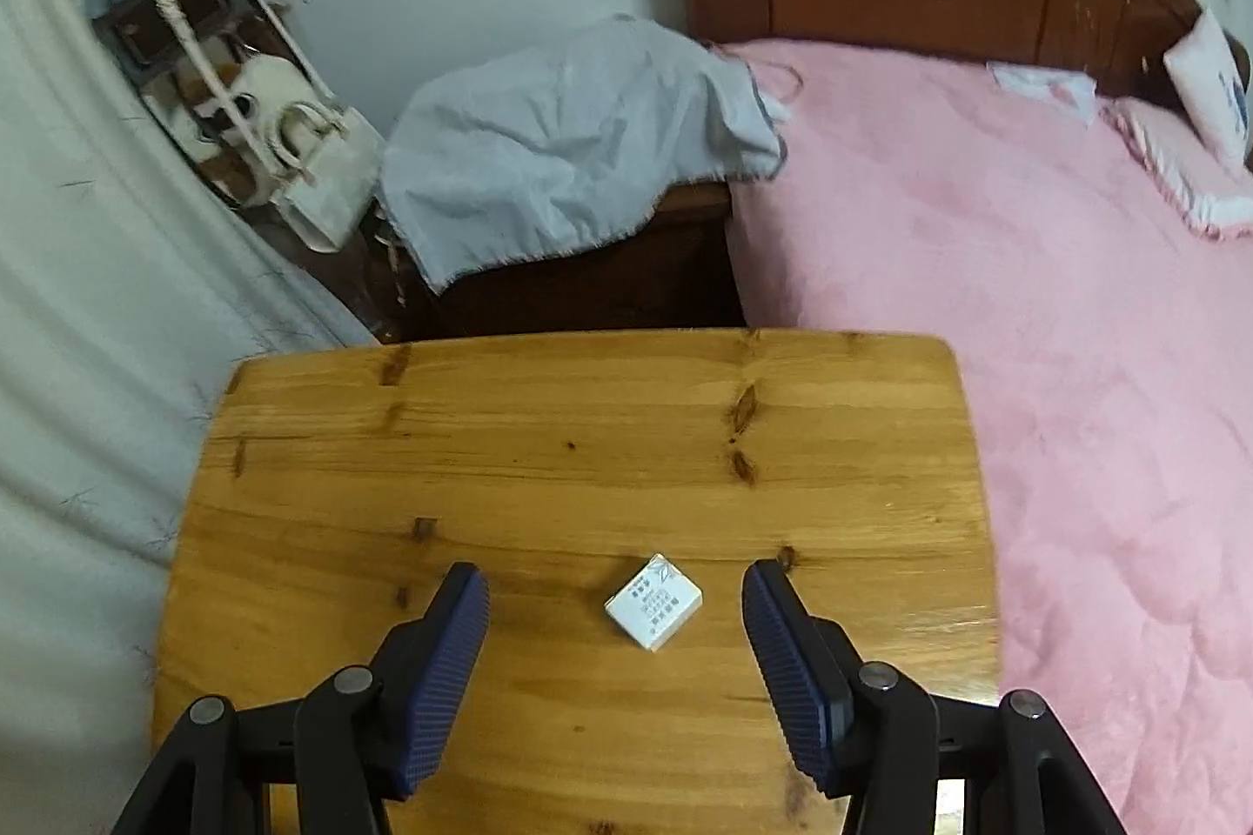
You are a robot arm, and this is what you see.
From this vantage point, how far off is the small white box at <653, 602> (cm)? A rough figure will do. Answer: 26 cm
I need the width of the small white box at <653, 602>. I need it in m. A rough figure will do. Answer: 0.04 m
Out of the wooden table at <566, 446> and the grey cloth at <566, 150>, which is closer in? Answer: The wooden table
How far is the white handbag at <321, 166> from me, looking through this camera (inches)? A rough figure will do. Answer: 24 in
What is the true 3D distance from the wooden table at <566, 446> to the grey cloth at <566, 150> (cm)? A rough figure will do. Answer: 49 cm
